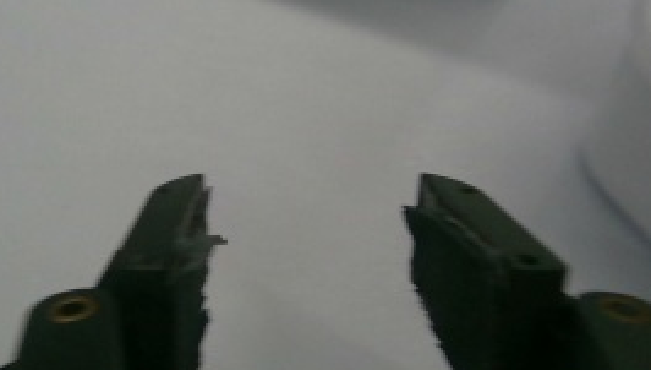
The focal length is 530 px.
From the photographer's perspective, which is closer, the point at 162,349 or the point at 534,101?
the point at 162,349

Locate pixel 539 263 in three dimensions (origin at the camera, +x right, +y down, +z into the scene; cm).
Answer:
(2.8, 1.0, 7.4)

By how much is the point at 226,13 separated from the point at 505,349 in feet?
0.68

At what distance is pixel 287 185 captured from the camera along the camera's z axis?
0.20 m

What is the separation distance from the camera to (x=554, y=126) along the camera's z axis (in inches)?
7.84

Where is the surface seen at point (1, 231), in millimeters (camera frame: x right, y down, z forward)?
(-128, 18, 197)

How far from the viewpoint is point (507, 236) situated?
81 mm

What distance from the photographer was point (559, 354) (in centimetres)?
7.4

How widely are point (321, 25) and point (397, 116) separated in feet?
0.19

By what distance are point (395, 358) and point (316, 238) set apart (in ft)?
0.15

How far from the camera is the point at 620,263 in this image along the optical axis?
17.4cm

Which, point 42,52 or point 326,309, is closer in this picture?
point 326,309

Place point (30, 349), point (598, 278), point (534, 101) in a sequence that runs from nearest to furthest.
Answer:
point (30, 349), point (598, 278), point (534, 101)

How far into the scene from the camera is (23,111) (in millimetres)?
225

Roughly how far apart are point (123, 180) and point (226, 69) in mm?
64

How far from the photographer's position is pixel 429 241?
0.311 feet

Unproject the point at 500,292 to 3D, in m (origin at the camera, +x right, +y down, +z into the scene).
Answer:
(0.023, 0.014, 0.073)

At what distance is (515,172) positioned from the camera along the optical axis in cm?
19.1

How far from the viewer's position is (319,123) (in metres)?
0.21

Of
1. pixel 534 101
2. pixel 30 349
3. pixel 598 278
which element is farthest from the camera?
pixel 534 101

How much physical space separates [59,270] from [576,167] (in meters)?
0.19

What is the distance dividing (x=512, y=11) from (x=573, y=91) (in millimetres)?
45
